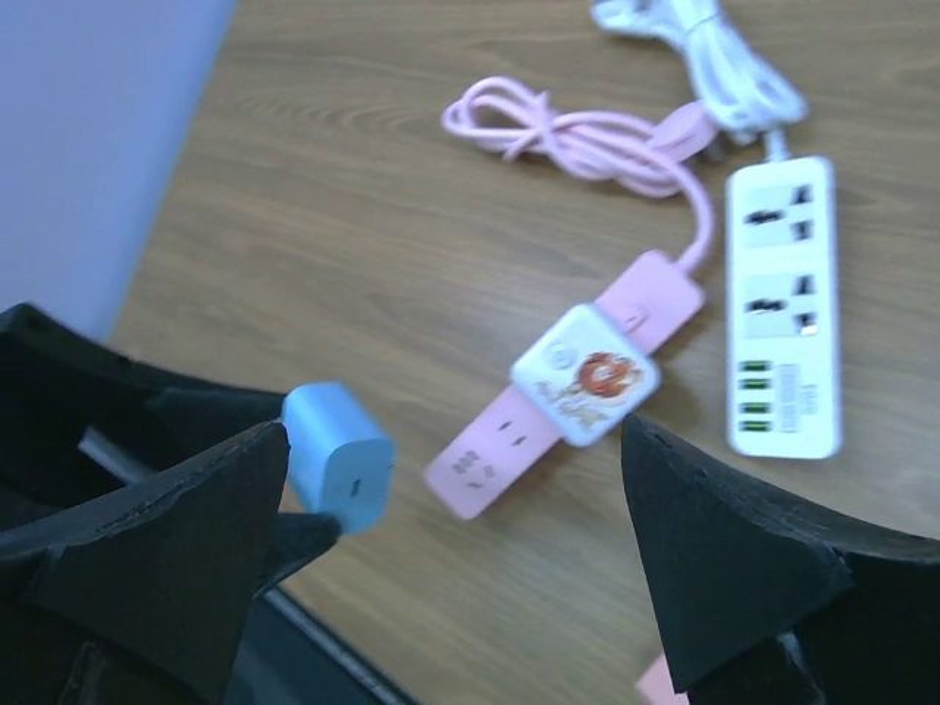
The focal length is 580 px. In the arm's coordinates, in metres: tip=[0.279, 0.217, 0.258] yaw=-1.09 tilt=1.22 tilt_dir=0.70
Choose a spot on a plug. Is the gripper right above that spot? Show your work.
Plug: pixel (341, 461)
Going straight down, the gripper lands at: (662, 484)
Error right in the picture: about -0.060 m
Error up in the picture: about -0.002 m
Picture right, in the arm's axes = (cos(yaw), sin(yaw)) = (cos(-1.09), sin(-1.09)) = (0.462, -0.887)
Picture up, in the arm's axes = (-sin(yaw), cos(yaw)) = (0.887, 0.462)
Move = error right * picture right + error up * picture up = -0.060 * (0.462, -0.887) + (-0.002) * (0.887, 0.462) = (-0.029, 0.052) m
New position = tip + move = (0.279, 0.217) + (-0.029, 0.052) = (0.250, 0.269) m
Distance to move = sqrt((-0.029)^2 + 0.052^2) = 0.060 m
Lined up (within 0.02 m)? 0.060 >= 0.02, so no
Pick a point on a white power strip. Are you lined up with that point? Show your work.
White power strip: pixel (785, 400)
Going straight down, the gripper lands at: (662, 484)
Error right in the picture: about 0.071 m
Error up in the picture: about 0.036 m
Picture right, in the arm's axes = (cos(yaw), sin(yaw)) = (cos(-1.09), sin(-1.09)) = (0.462, -0.887)
Picture up, in the arm's axes = (-sin(yaw), cos(yaw)) = (0.887, 0.462)
Move = error right * picture right + error up * picture up = 0.071 * (0.462, -0.887) + 0.036 * (0.887, 0.462) = (0.065, -0.046) m
New position = tip + move = (0.279, 0.217) + (0.065, -0.046) = (0.344, 0.171) m
Distance to move = sqrt(0.065^2 + (-0.046)^2) = 0.080 m
Lined up (within 0.02 m)? 0.080 >= 0.02, so no
